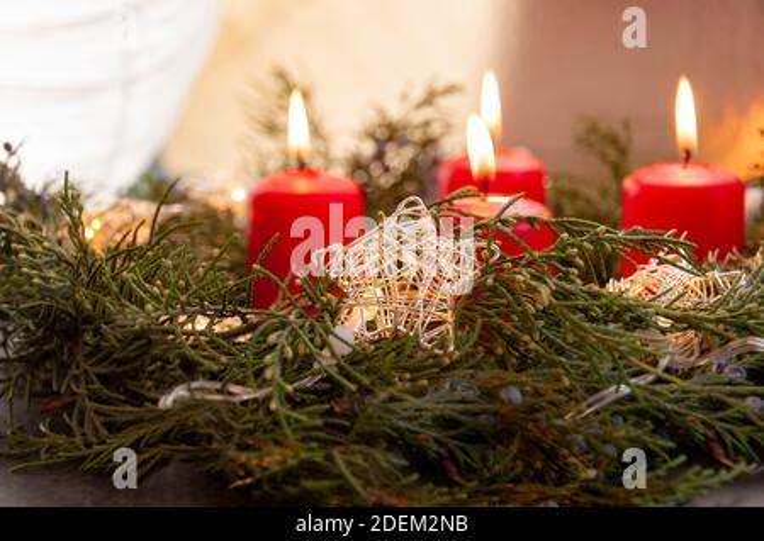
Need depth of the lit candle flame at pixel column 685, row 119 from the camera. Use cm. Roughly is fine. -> 83 centimetres
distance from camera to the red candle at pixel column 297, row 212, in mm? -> 771 millimetres
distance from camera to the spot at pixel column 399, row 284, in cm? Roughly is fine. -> 69 centimetres
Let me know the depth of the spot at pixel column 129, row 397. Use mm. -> 666 millimetres
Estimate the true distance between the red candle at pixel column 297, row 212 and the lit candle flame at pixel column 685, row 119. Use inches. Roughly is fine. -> 7 inches
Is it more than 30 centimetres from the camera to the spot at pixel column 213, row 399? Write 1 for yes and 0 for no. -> 1
